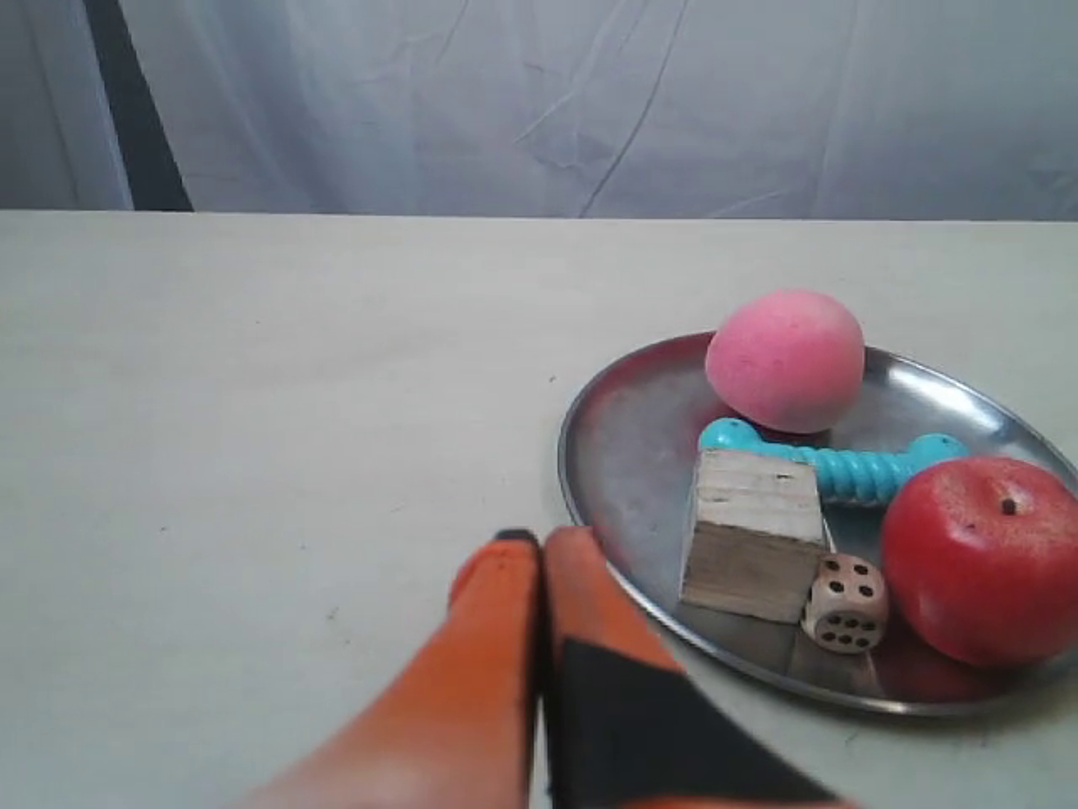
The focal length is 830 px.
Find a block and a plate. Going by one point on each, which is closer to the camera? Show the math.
Block: pixel (753, 543), depth ≈ 33.1 cm
Plate: pixel (630, 430), depth ≈ 44.8 cm
Compare the depths: 33.1 < 44.8
Closer: block
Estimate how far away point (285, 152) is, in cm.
80.4
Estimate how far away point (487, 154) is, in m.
0.799
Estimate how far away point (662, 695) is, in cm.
7.6
